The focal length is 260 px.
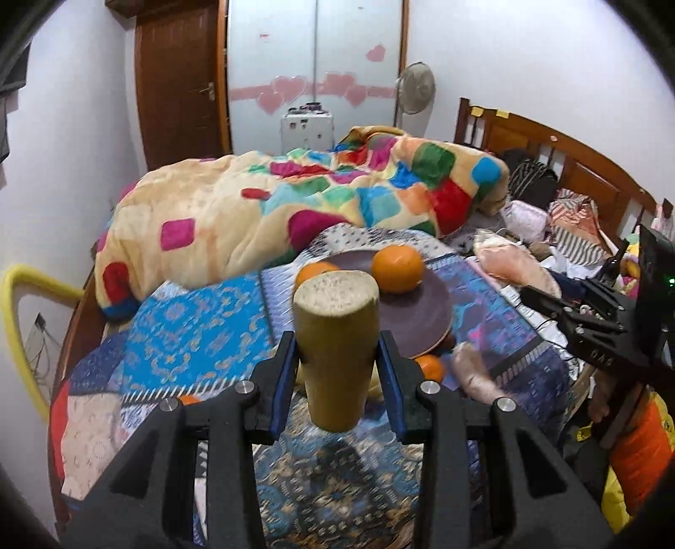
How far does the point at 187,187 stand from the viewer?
63.9cm

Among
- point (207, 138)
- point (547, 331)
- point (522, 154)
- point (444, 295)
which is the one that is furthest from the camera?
point (207, 138)

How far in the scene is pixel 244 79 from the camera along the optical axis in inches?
57.72

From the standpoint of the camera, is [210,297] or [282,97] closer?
[210,297]

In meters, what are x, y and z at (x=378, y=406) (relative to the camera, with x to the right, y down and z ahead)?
(0.038, 0.126, 0.219)

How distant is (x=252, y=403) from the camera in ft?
0.23

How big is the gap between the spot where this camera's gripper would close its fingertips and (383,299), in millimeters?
204

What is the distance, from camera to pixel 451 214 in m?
0.67

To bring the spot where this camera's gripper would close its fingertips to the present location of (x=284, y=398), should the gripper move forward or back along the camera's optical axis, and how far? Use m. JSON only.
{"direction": "back", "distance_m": 0.051}

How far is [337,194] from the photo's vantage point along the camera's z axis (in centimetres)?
66.6

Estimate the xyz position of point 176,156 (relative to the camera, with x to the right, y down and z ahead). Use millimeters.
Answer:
(-1640, -1174, 2056)

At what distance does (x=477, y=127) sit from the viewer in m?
1.32

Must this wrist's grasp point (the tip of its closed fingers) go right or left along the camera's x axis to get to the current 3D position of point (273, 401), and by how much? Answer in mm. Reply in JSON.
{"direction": "left", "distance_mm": 21}

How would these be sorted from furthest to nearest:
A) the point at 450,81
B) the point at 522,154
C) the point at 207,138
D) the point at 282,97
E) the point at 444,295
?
1. the point at 207,138
2. the point at 282,97
3. the point at 450,81
4. the point at 522,154
5. the point at 444,295

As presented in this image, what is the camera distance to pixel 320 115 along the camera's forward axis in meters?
1.54

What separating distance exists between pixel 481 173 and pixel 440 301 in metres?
0.53

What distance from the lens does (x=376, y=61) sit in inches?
64.96

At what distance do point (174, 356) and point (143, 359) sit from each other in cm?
4.8

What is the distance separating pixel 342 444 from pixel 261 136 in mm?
2123

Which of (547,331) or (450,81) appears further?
(450,81)

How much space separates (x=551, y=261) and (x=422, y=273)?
2.144 ft

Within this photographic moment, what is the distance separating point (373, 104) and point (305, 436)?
2.37 metres

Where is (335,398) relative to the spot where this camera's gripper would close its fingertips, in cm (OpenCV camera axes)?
(-0.1, 2.8, -1.3)

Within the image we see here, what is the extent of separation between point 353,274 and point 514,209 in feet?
3.44

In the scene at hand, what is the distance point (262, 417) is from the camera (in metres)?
0.07

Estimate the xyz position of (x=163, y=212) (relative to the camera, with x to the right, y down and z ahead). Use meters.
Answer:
(-0.447, -0.153, 0.540)
